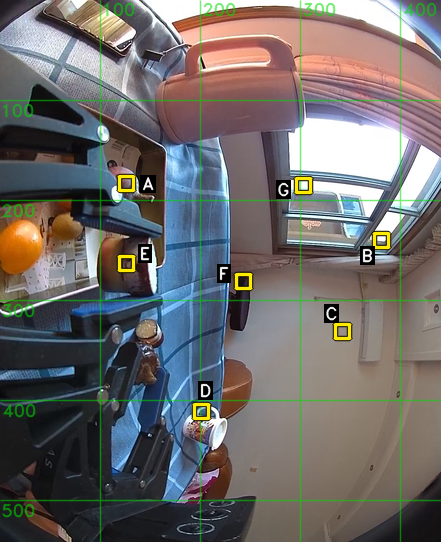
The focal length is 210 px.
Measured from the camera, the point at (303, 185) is 1.425 m away.
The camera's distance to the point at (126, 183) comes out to 0.171 m.
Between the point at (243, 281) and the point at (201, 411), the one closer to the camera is the point at (201, 411).
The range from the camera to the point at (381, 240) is 1.856 m.
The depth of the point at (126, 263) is 0.099 m.
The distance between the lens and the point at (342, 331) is 2.106 m.
